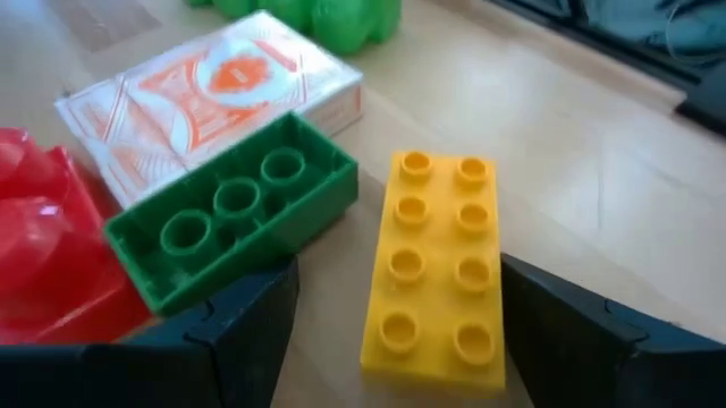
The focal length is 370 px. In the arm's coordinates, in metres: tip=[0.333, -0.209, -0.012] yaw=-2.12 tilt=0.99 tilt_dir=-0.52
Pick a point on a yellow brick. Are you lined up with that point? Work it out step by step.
Yellow brick: pixel (435, 263)
Going straight down, the gripper lands at: (399, 271)
Offset right in the picture: about 0.009 m
Offset up in the picture: about -0.006 m (measured parallel to the ground, though from here the point appears above the landing spot)
Picture right, in the arm's axes = (cos(yaw), sin(yaw)) = (cos(-2.12), sin(-2.12)) = (-0.522, -0.853)
Picture up, in the arm's axes = (-sin(yaw), cos(yaw)) = (0.853, -0.522)
Move = offset right * picture right + offset up * picture up = 0.009 * (-0.522, -0.853) + (-0.006) * (0.853, -0.522) = (-0.010, -0.005) m
Target = tip + move = (0.333, -0.209) + (-0.010, -0.005) = (0.323, -0.214) m
Distance to move = sqrt((-0.010)^2 + (-0.005)^2) = 0.011 m
Lined up (within 0.02 m)? 0.011 < 0.02, so yes
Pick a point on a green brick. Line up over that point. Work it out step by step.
Green brick: pixel (233, 210)
Going straight down, the gripper lands at: (399, 271)
Offset right in the picture: about -0.045 m
Offset up in the picture: about 0.011 m
Picture right, in the arm's axes = (cos(yaw), sin(yaw)) = (cos(-2.12), sin(-2.12)) = (-0.522, -0.853)
Picture up, in the arm's axes = (-sin(yaw), cos(yaw)) = (0.853, -0.522)
Move = offset right * picture right + offset up * picture up = -0.045 * (-0.522, -0.853) + 0.011 * (0.853, -0.522) = (0.033, 0.033) m
Target = tip + move = (0.333, -0.209) + (0.033, 0.033) = (0.366, -0.176) m
Distance to move = sqrt(0.033^2 + 0.033^2) = 0.047 m
Lined up before the move (within 0.02 m)? 0.047 >= 0.02, so no
